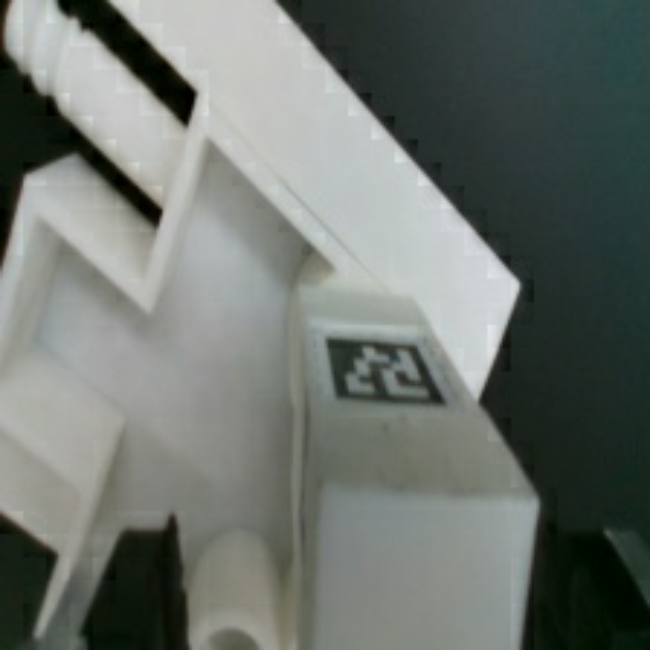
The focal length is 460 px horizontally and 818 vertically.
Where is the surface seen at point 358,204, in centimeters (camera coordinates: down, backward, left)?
(-1.8, -12.4, -0.8)

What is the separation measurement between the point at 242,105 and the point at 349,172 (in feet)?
0.096

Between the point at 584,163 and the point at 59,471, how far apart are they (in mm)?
177

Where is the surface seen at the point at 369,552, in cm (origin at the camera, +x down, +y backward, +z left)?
(1.8, -6.3, -0.6)

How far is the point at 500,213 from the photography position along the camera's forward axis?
160mm

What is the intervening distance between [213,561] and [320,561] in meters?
0.109

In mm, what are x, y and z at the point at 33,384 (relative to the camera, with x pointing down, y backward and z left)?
(11, -138, 89)

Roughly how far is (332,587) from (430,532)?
0.047 ft

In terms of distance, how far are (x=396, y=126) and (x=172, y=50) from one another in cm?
7.2

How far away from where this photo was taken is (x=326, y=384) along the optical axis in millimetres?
84

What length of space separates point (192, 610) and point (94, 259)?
2.85 inches

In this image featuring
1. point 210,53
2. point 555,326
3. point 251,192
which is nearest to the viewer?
point 210,53

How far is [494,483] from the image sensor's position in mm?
66

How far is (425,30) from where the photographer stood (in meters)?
0.147

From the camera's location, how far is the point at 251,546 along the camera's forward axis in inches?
6.42

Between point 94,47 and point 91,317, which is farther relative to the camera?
point 91,317

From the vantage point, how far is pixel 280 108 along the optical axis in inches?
4.62

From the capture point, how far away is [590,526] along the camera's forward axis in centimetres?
18.6

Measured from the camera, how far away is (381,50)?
0.147 meters

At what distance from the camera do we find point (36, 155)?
0.140 metres

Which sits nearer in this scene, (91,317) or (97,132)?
(97,132)

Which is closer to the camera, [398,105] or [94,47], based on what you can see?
[94,47]

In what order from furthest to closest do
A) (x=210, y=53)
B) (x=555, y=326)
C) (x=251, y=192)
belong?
(x=555, y=326) → (x=251, y=192) → (x=210, y=53)
